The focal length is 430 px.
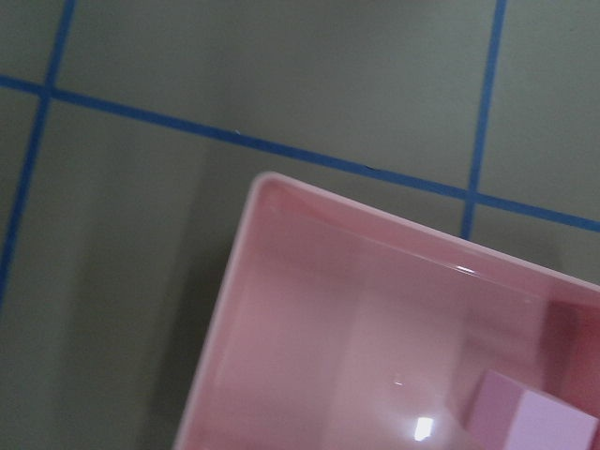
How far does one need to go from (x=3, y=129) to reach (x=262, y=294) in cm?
27.5

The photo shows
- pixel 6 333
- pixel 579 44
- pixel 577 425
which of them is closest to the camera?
pixel 577 425

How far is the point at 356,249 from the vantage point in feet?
1.30

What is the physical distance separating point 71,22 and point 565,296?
1.620ft

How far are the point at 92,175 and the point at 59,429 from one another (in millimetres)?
225

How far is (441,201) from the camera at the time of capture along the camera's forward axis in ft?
1.34

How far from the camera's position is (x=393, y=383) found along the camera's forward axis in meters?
0.39

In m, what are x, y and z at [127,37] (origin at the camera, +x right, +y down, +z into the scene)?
(-0.158, -0.173, 0.398)

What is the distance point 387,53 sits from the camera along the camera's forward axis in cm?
41.2

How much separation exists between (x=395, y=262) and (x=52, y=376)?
32.1 cm

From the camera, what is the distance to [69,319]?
383 mm

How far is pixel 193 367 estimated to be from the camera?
385 millimetres

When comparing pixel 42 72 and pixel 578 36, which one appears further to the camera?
pixel 578 36

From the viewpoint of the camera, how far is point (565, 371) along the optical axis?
388mm

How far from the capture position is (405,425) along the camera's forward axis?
392 millimetres

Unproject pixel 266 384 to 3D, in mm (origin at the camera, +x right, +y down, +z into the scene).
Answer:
(-30, 141, 387)

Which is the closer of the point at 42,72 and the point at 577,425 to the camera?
the point at 577,425

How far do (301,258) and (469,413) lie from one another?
0.673ft

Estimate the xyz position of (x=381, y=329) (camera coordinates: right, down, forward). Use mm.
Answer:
(74, 93, 396)

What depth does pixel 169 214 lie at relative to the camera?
392 millimetres

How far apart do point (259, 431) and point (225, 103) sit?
29.7cm

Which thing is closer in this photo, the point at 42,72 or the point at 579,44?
the point at 42,72

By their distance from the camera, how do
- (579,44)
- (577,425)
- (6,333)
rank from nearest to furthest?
(577,425), (6,333), (579,44)
